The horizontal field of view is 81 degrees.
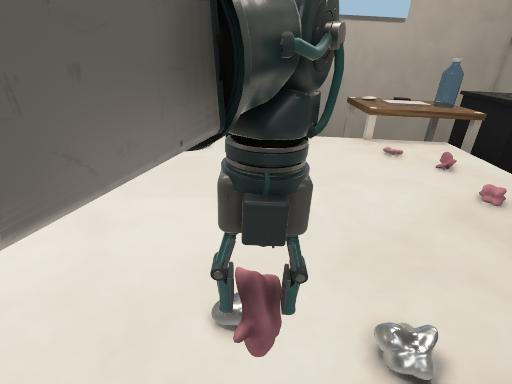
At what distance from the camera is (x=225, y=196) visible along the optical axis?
0.219 metres

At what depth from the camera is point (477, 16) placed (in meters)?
3.272

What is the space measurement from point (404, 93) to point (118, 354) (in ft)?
13.113

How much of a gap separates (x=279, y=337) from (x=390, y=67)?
3.736 m

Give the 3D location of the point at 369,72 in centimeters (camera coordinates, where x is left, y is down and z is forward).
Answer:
(-133.9, -140.9, 351.7)

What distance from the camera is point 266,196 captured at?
0.677 feet

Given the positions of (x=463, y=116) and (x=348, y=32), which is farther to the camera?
(x=348, y=32)

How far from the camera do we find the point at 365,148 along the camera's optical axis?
1.731 metres

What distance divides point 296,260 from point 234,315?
1.160 ft

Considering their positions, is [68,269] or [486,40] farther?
[486,40]

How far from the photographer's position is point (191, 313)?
0.599 m

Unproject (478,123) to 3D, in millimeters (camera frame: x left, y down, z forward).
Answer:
(-1385, -426, 1856)

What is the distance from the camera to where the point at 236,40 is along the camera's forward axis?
0.348 feet

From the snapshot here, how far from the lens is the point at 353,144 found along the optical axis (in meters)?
1.797

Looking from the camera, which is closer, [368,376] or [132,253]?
[368,376]

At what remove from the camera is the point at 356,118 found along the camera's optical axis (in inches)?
147.53

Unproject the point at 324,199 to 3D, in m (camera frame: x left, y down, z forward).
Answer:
(-0.252, 0.028, 1.098)

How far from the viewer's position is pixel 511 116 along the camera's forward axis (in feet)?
6.707

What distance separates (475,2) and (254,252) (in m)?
4.046

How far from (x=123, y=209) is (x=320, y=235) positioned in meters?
0.627

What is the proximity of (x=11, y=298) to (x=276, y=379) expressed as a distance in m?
0.557

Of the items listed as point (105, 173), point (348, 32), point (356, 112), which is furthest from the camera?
point (356, 112)

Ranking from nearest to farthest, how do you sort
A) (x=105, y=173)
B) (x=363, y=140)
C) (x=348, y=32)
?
(x=105, y=173) → (x=363, y=140) → (x=348, y=32)
